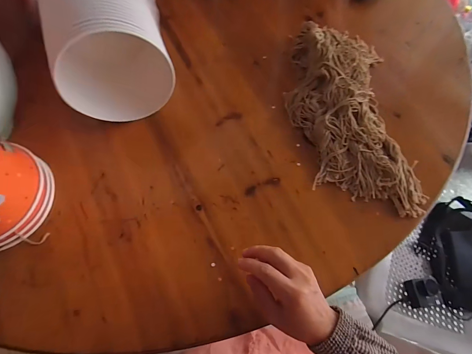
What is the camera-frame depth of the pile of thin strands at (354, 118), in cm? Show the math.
Edge pixels: (311, 21), (370, 200)
Physical span across the line of sight ~ 33.5 cm
Span in pixels = sqrt((370 - 311)**2 + (200 - 21)**2) = 188 px
Focal length ~ 270 px
Distance = focal length * physical span / span in pixels = 270 * 33.5 / 188 = 48.1 cm
